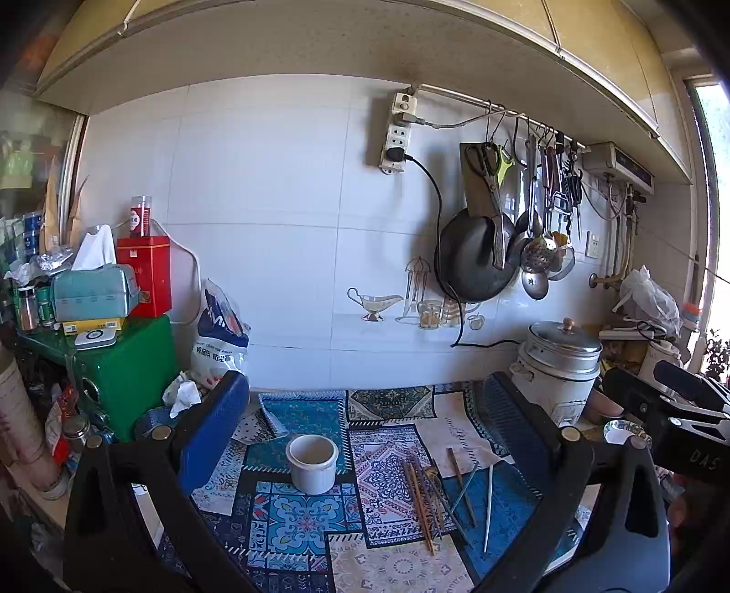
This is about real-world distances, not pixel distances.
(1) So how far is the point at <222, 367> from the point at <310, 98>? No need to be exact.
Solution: 64 cm
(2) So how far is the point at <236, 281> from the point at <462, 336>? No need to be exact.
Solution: 59 cm
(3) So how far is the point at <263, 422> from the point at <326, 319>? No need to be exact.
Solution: 30 cm
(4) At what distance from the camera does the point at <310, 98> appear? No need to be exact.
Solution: Approximately 53 cm.
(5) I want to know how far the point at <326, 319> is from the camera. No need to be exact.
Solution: The depth is 66 cm.
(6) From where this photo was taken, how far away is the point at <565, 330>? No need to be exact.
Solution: Somewhere near 60 cm.
